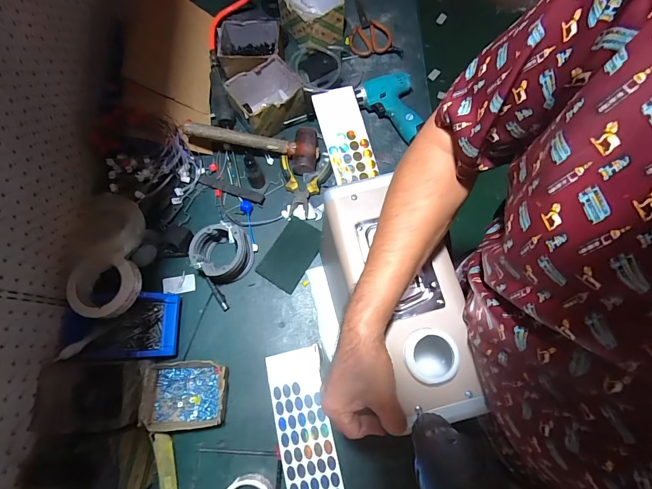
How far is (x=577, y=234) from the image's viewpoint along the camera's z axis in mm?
187

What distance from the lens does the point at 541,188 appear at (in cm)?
21.0

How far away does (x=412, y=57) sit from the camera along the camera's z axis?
857 millimetres

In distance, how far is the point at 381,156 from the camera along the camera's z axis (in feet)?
2.53

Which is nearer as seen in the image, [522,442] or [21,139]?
[522,442]

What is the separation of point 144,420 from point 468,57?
2235mm

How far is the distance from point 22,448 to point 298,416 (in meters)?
0.43

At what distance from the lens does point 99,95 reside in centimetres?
66.2

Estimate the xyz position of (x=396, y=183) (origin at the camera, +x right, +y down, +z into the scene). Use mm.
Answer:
(74, -64, 352)

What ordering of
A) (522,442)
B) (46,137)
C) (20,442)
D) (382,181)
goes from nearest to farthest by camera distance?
(522,442) → (382,181) → (20,442) → (46,137)

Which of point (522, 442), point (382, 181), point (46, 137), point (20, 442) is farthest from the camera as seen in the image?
point (46, 137)

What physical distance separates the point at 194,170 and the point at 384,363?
604mm

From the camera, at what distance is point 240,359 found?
0.65 m

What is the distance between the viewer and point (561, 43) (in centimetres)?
21.4

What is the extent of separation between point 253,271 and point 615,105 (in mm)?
617

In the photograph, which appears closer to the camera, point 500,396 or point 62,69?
point 500,396

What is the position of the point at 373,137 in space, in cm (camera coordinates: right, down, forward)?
(11.2, -25.2, 79.3)

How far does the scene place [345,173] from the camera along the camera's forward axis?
2.455 feet

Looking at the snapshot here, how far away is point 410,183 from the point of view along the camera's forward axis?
342 mm

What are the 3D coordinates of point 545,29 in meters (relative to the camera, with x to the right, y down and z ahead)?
(0.141, -0.138, 0.215)

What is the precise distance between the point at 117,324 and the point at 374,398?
532mm

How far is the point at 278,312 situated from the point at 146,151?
42.4 cm

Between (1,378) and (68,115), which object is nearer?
(1,378)
